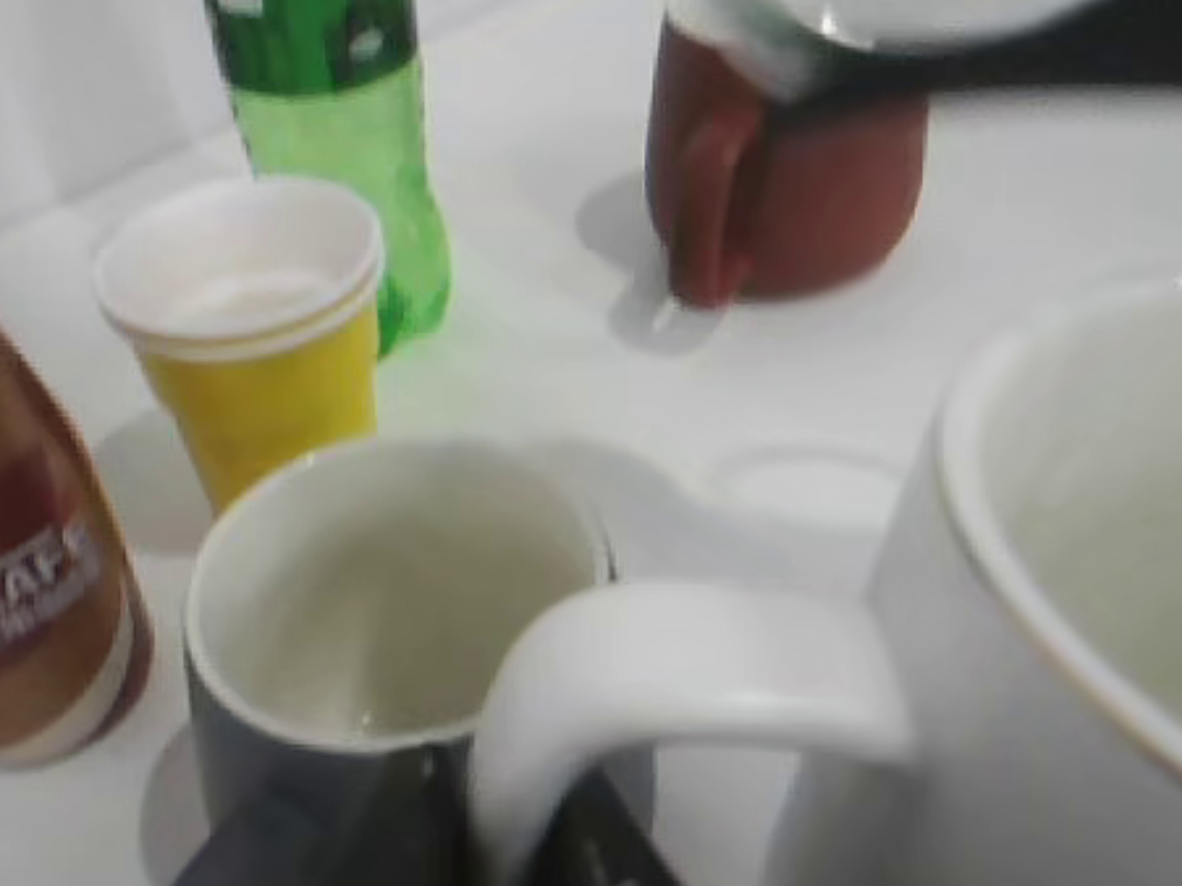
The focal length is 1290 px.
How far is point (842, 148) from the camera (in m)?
0.39
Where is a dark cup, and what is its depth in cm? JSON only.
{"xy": [386, 635], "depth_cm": 28.2}
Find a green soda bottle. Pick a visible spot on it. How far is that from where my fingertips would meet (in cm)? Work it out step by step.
Where the fingertips would meet: pixel (491, 879), depth: about 12.0 cm
Green soda bottle: pixel (321, 100), depth: about 36.7 cm
Forward = object depth - fingertip depth = 36.7 - 12.0 = 24.7 cm
Right of the fingertips: about -4.3 cm
Down from the fingertips: about -14.8 cm
Total distance = sqrt(forward^2 + right^2 + down^2) = sqrt(24.7^2 + (-4.3)^2 + (-14.8)^2) = 29.1 cm
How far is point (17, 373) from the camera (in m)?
0.27
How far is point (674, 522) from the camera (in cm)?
35.4
